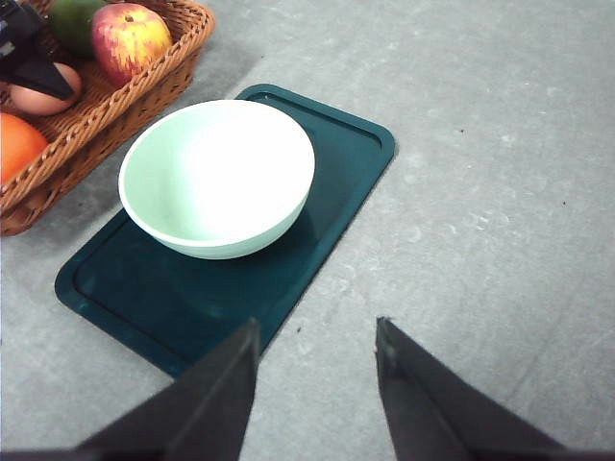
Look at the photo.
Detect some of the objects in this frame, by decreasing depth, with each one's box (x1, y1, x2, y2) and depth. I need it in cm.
green avocado: [48, 0, 107, 59]; 41.1 cm
brown egg: [10, 62, 82, 115]; 37.6 cm
red yellow apple: [92, 3, 172, 87]; 36.7 cm
light green bowl: [118, 100, 314, 259]; 34.9 cm
orange fruit: [0, 112, 48, 184]; 32.6 cm
brown wicker basket: [0, 0, 215, 235]; 32.3 cm
dark green tray: [56, 85, 394, 376]; 30.7 cm

